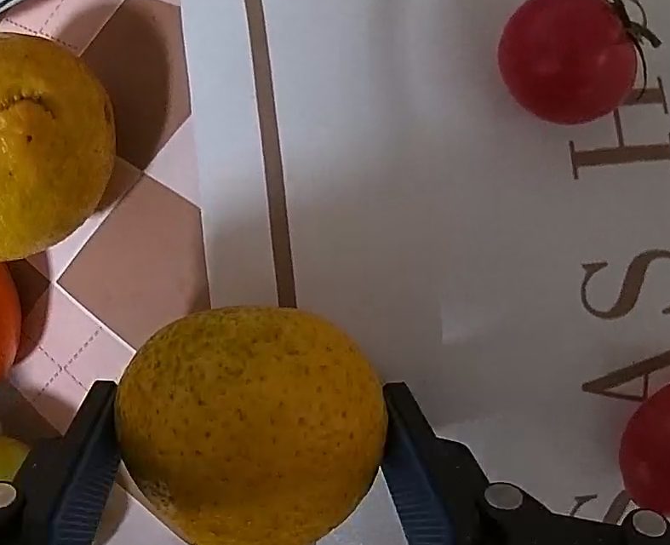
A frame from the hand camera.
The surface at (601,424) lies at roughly 11.6 centimetres from the camera.
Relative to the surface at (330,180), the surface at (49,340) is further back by 3.0 centimetres.
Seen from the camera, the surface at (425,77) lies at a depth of 12.0 centimetres.
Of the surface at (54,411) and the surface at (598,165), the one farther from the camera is the surface at (54,411).
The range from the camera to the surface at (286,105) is 12.9 centimetres.
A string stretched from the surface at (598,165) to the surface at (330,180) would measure 6.6 centimetres.
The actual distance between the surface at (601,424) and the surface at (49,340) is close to 16.9 centimetres.
